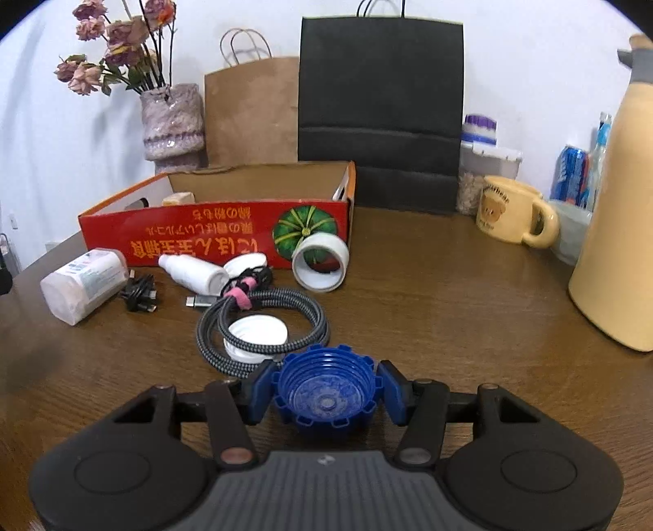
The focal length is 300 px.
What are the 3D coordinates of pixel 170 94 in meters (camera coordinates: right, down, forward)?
(-0.292, -0.370, 0.413)

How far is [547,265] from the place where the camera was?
316 millimetres

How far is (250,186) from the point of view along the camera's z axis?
467 mm

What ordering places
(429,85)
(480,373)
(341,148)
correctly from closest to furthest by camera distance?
(480,373), (429,85), (341,148)

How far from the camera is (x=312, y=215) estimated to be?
256mm

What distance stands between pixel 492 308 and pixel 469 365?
0.269 feet

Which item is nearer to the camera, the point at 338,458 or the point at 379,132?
the point at 338,458

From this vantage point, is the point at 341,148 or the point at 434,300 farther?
the point at 341,148

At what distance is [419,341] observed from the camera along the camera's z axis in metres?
0.208

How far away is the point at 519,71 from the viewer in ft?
1.211

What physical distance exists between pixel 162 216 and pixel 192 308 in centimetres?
10.6

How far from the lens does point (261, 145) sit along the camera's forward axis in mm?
487

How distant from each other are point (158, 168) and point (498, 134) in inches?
26.59

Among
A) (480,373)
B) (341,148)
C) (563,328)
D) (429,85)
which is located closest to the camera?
(480,373)

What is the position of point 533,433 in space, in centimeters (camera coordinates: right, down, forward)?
(4.9, 3.3, 5.5)

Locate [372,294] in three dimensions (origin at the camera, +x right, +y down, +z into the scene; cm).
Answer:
(3.8, 0.0, 25.8)

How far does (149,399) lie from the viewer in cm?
7.6

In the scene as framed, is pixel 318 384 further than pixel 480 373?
No

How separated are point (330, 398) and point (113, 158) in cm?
88.2

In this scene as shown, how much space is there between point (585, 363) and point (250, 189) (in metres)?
0.502

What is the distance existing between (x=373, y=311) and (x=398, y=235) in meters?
0.168

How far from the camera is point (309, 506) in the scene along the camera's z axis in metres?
0.042

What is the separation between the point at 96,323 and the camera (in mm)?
215
